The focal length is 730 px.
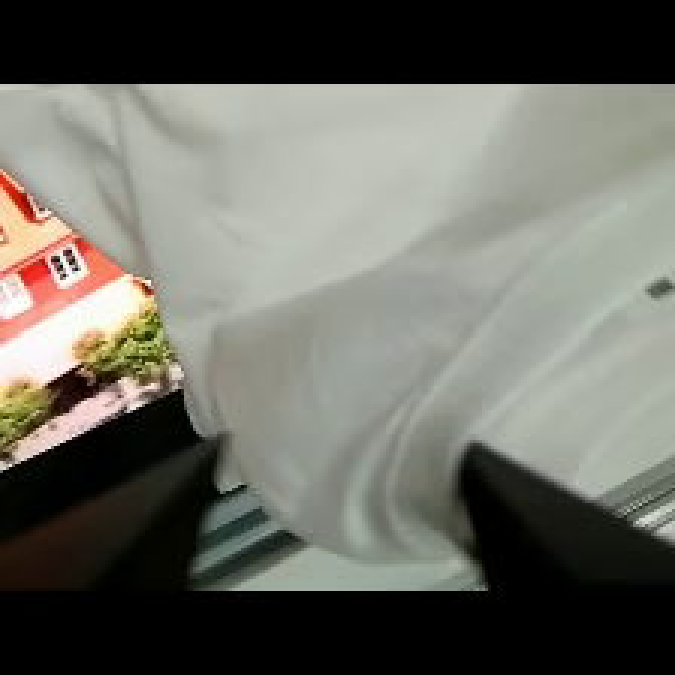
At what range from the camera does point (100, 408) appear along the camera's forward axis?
0.329 m

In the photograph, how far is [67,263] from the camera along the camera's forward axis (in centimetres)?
31.1

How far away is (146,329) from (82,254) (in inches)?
1.67

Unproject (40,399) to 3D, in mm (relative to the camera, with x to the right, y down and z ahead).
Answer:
(-122, 22, 322)

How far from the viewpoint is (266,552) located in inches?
14.32

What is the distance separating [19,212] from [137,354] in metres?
0.077

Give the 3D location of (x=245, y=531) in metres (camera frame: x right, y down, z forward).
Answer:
(-0.034, 0.091, 0.359)

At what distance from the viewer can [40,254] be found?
0.308 m

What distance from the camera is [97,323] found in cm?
32.0

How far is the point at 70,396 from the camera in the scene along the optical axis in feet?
1.065

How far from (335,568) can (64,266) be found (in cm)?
20.1

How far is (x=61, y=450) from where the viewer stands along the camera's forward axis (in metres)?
0.329

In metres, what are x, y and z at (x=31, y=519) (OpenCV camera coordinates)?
(-0.130, 0.078, 0.332)

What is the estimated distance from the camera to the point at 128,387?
0.330m

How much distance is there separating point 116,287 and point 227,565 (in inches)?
5.83

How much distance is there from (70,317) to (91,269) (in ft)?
0.076

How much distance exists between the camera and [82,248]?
0.311 meters
